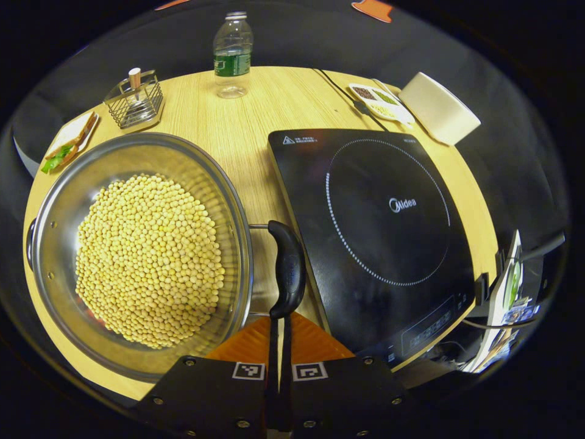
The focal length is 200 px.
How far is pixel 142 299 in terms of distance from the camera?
13.7 cm

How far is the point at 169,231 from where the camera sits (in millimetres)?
170

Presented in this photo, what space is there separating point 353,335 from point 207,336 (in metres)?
0.13

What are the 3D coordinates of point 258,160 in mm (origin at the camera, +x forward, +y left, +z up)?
(235, 42, 86)

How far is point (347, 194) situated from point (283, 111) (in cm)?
21.1

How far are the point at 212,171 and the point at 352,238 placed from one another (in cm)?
13.5

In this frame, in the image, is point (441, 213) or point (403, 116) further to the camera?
point (403, 116)

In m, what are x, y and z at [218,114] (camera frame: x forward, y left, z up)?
(0.253, 0.113, 0.191)

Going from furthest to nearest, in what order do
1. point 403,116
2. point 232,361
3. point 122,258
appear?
1. point 403,116
2. point 122,258
3. point 232,361

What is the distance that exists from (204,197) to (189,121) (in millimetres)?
173

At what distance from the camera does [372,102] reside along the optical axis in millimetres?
312

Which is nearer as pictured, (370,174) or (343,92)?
(370,174)

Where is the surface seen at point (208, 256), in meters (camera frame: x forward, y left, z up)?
(0.173, 0.080, -0.041)

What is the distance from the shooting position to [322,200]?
0.17 metres

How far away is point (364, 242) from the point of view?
0.16m

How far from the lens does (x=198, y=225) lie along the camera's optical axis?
0.18 metres

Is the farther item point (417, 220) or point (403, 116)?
point (403, 116)

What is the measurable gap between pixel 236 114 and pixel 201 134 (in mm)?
75

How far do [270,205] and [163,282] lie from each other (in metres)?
0.15

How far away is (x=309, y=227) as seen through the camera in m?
0.16

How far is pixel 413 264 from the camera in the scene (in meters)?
0.17

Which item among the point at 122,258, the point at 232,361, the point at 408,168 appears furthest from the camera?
the point at 408,168

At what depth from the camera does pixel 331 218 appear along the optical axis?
0.17 meters
